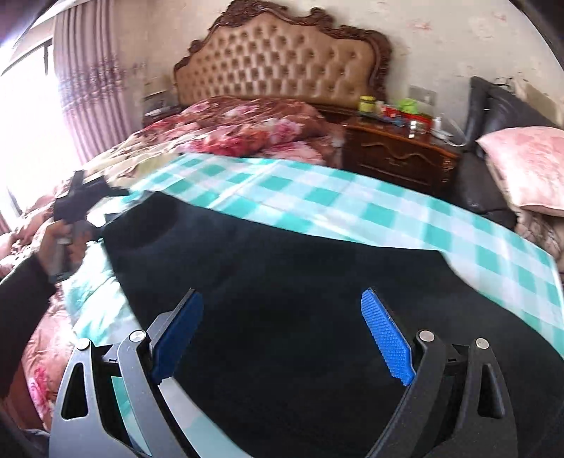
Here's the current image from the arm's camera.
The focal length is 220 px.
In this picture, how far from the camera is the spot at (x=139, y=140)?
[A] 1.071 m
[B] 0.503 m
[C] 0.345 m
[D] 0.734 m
A
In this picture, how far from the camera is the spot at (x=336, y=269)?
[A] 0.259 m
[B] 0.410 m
A
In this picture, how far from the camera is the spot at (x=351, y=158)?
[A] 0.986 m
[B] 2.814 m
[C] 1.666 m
A
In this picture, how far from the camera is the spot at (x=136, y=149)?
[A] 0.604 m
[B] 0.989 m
B
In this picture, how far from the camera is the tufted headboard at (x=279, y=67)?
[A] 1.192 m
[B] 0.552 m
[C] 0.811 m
A
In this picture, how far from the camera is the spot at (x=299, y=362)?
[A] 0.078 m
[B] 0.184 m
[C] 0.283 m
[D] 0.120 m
B
